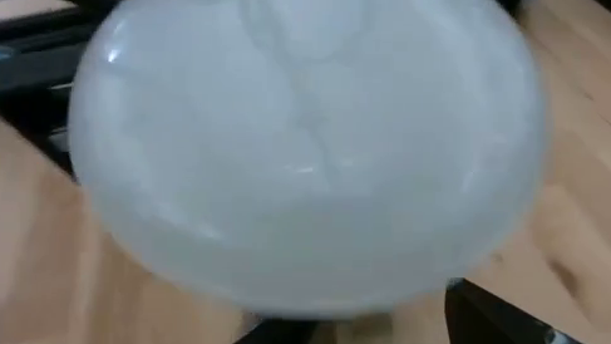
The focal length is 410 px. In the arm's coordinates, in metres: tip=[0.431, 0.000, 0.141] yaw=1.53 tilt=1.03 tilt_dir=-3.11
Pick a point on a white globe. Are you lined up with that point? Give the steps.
White globe: pixel (309, 123)
Spot straight below the gripper: (394, 289)
Error right in the picture ≈ -0.013 m
Error up in the picture ≈ 0.005 m
Picture right, in the arm's axes = (cos(yaw), sin(yaw)) = (cos(1.53), sin(1.53)) = (0.041, 0.999)
Picture up, in the arm's axes = (-sin(yaw), cos(yaw)) = (-0.999, 0.041)
Move = error right × picture right + error up × picture up = -0.013 × (0.041, 0.999) + 0.005 × (-0.999, 0.041) = (-0.006, -0.013) m
Goal = tip + move = (0.431, 0.000) + (-0.006, -0.013) = (0.425, -0.013) m
Length of the move = √((-0.006)² + (-0.013)²) = 0.014 m
Lined up (within 0.02 m)? 0.014 < 0.02, so yes
